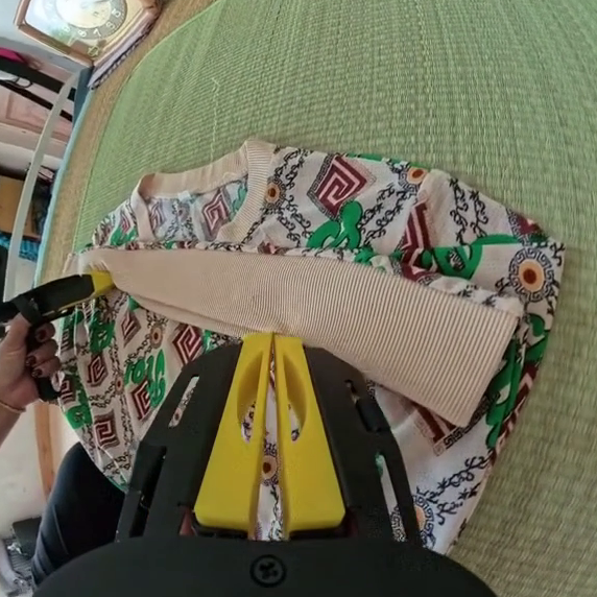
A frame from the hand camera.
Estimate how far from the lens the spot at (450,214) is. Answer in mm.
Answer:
173 mm, roughly.
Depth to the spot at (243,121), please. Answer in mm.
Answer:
299 mm from the camera.
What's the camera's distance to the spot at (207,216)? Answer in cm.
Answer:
Its depth is about 29.3 cm.
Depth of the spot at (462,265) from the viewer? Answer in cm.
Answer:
Depth: 16.3 cm.
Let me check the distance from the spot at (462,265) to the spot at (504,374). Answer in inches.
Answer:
Roughly 2.6 in in a straight line.
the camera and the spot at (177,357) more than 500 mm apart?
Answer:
Nope
